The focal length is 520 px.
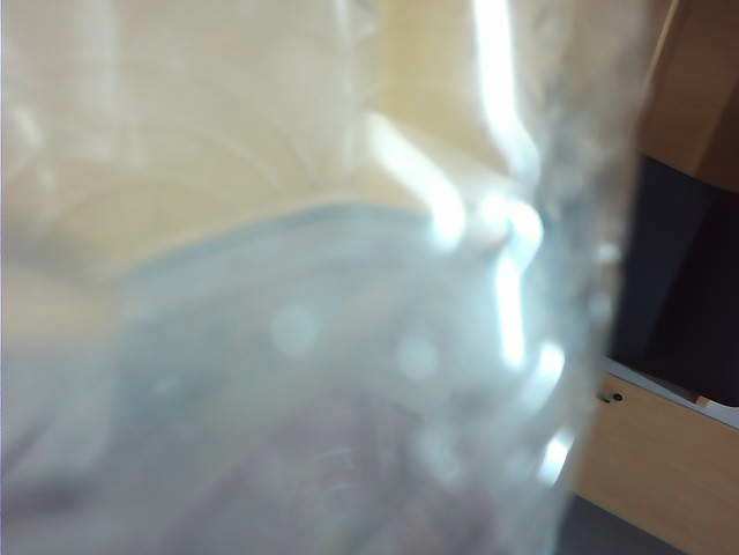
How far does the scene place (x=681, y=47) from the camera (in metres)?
1.294

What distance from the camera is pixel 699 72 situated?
129.9 centimetres

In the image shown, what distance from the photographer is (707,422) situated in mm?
1517

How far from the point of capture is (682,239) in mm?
1018

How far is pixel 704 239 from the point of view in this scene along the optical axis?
99.7 centimetres

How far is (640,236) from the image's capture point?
105.3 centimetres

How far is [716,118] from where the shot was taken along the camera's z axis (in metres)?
1.321

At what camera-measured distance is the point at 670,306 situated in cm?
102.2

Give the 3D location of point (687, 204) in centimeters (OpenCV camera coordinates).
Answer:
(60.0, -13.8, 101.8)

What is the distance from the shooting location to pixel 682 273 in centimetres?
101.3

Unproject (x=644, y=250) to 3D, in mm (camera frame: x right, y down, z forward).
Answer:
(534, -51, 1048)
